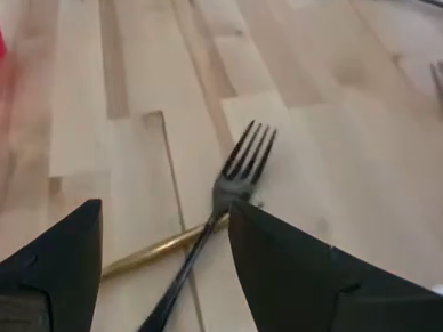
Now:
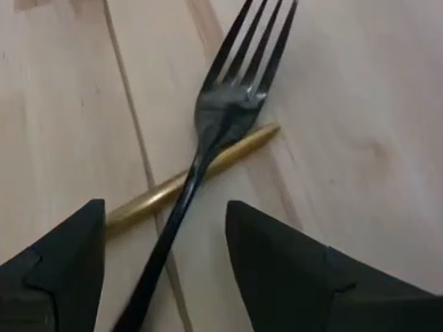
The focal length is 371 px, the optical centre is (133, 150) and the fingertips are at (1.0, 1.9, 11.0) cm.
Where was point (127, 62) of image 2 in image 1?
[174, 157]
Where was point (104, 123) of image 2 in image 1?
[157, 193]
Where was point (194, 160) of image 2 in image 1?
[210, 217]
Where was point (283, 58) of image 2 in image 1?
[267, 165]
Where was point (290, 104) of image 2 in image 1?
[272, 192]
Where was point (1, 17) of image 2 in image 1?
[98, 123]
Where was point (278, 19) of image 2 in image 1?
[264, 142]
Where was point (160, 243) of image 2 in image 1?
[184, 264]
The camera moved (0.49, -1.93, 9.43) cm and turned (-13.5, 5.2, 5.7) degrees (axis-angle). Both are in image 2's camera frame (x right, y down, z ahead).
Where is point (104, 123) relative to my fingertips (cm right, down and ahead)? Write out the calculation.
Match in image 1: (157, 193)
Lens distortion: small
Corrected for the turn = (157, 193) rotated by (13.5, -5.2, -5.7) degrees = (123, 104)
Disparity in x = 123 - 104 = 19 px
Pixels from centre = 123 - 133 = -10 px
Depth = (focal length × move right - pixels from centre × move ahead) / disparity = (371 × 0.49 - (-10) × 9.43) / 19 = (181.79 - (-94.3)) / 19 = 276.09 / 19 = 14.5 cm
Right of the camera = (x - centre x) × depth / focal length = (104 - 133) × 14.5 / 371 = -1.1 cm
Down from the camera = (y - centre y) × depth / focal length = (123 - 150) × 14.5 / 371 = -1.1 cm
Offset = (right, down, depth) - fingertips = (-1.1, -1.1, 14.5) - (1.0, 1.9, 11.0) = (-2.1, -3.0, 3.5) cm
Is that point where the fingertips would close? no
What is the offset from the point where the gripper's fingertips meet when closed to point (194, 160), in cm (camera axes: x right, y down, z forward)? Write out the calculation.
Match in image 1: (210, 217)
Lens distortion: small
Corrected for the turn = (210, 217) rotated by (13.5, -5.2, -5.7) degrees = (176, 123)
Disparity in y = 123 - 160 = -37 px
Pixels from centre = 123 - 150 = -27 px
Depth = (focal length × move down - pixels from centre × move ahead) / disparity = (371 × (-1.93) - (-27) × 9.43) / (-37) = (-716.03 - (-254.61)) / (-37) = -461.42 / (-37) = 12.5 cm
Right of the camera = (x - centre x) × depth / focal length = (194 - 133) × 12.5 / 371 = 2.1 cm
Down from the camera = (y - centre y) × depth / focal length = (160 - 150) × 12.5 / 371 = 0.3 cm
Offset = (right, down, depth) - fingertips = (2.1, 0.3, 12.5) - (1.0, 1.9, 11.0) = (1.1, -1.6, 1.5) cm
Is that point where the fingertips would close? no
